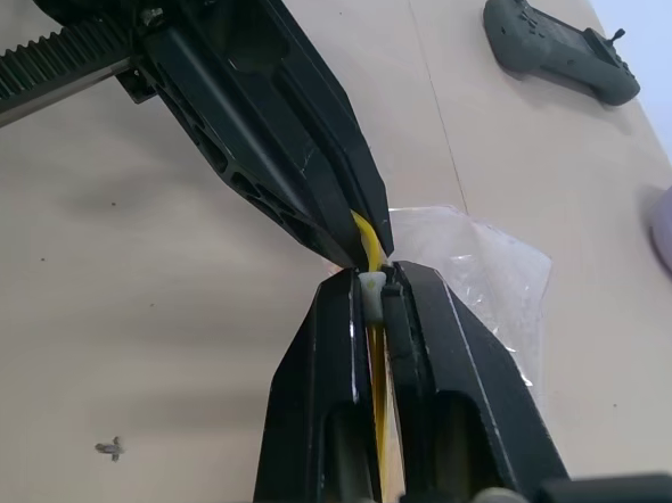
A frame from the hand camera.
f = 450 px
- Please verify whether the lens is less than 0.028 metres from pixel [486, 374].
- no
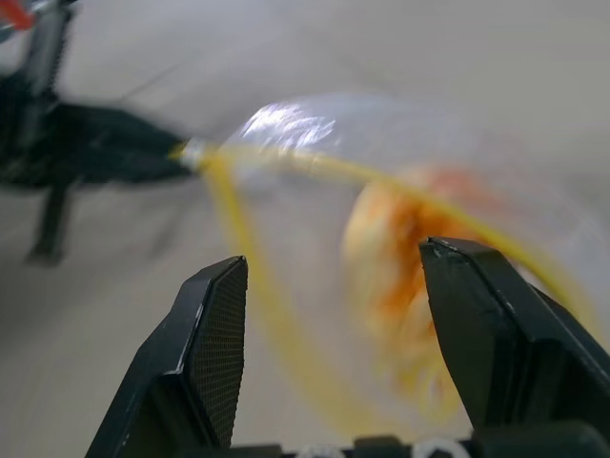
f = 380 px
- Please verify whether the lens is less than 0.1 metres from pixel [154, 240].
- no
